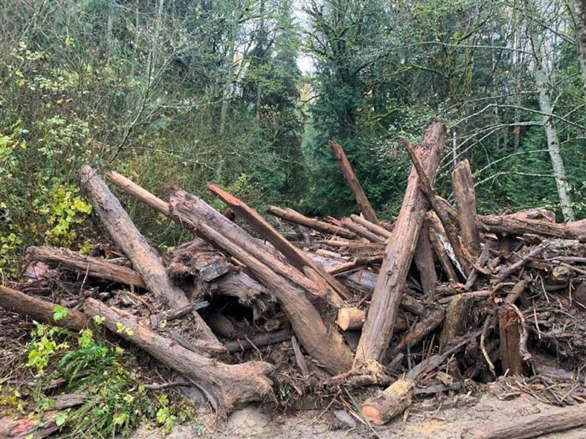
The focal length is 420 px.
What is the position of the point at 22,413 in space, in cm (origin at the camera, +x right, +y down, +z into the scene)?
(-194, 139, 303)

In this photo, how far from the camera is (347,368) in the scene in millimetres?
3834

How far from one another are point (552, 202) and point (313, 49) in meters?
10.6

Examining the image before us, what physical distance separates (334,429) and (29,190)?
4940 millimetres

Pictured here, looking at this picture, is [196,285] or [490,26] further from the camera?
[490,26]

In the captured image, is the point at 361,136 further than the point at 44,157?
Yes

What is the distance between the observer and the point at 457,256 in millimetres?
4602

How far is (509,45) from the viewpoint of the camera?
43.4 feet

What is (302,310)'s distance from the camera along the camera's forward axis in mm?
3857

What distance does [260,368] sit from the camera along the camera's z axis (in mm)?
3424

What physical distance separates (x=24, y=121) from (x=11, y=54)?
3.11 ft

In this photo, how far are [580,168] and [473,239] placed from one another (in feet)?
29.4

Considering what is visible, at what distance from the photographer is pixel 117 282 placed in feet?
14.5

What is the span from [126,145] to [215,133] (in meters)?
6.83

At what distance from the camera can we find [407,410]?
3410 mm

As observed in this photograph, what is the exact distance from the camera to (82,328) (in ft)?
12.2

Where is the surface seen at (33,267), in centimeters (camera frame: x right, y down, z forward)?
(-277, 51, 450)

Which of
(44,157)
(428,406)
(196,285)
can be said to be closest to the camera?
(428,406)

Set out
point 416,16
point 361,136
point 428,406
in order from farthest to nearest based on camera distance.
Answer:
point 361,136 → point 416,16 → point 428,406

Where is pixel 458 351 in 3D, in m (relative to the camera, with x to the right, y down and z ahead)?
(1.59, 1.27, 4.07)

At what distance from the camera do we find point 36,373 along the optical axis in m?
3.37

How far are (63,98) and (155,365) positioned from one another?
16.8 feet
